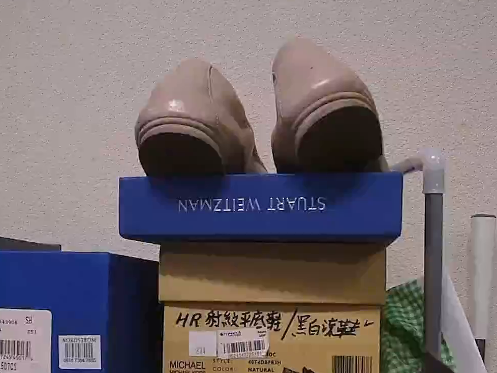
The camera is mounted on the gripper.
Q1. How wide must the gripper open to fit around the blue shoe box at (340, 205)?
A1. Approximately 3.8 cm

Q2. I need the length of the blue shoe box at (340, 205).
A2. Approximately 16.5 cm

